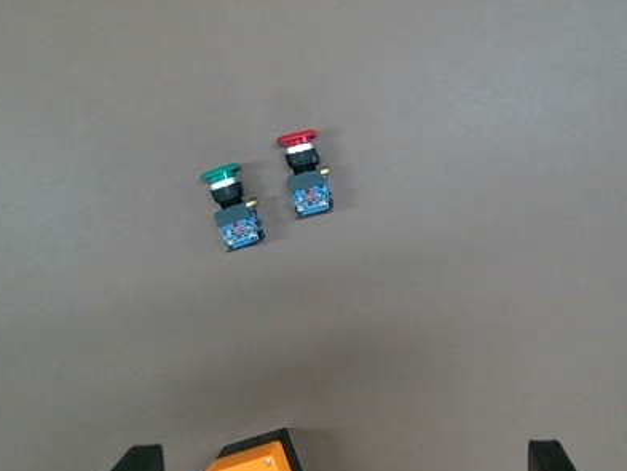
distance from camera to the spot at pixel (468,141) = 57.8 centimetres
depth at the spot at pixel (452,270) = 59.5 centimetres
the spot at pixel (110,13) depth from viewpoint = 61.9 centimetres
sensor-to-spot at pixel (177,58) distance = 61.4 centimetres
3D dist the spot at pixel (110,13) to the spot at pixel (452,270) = 41.4 centimetres
